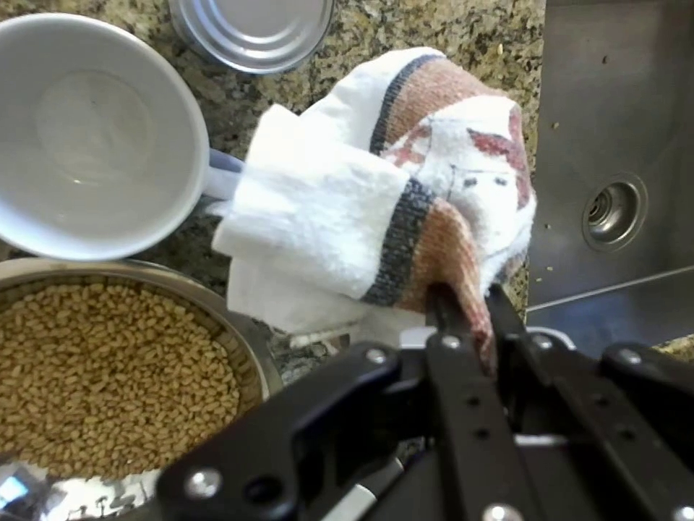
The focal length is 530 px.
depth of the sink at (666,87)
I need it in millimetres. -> About 686mm.
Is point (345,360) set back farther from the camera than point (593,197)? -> No.
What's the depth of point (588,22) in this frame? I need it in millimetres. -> About 609mm.
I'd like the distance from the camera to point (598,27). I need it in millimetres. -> About 617mm.
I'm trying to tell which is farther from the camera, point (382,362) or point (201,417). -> Point (201,417).
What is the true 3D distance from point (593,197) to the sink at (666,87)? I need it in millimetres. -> About 168mm.
